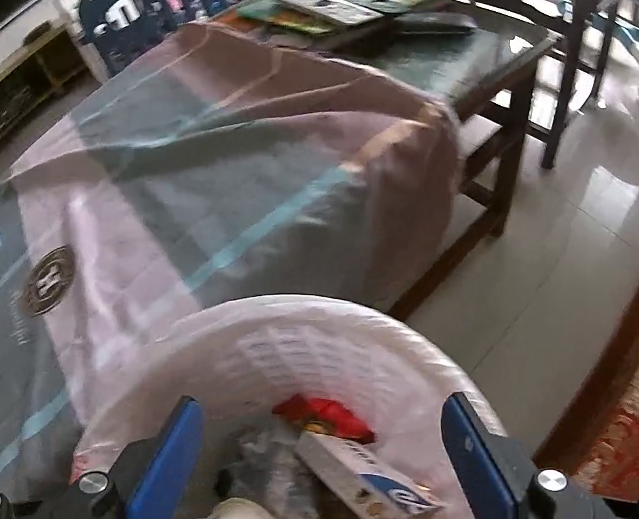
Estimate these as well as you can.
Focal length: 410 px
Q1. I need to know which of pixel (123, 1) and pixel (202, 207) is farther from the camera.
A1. Pixel (123, 1)

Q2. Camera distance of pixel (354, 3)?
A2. 45 centimetres

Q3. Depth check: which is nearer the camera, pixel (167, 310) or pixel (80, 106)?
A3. Pixel (167, 310)

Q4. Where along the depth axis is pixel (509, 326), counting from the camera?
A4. 68 centimetres

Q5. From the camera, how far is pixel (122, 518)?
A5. 6 centimetres

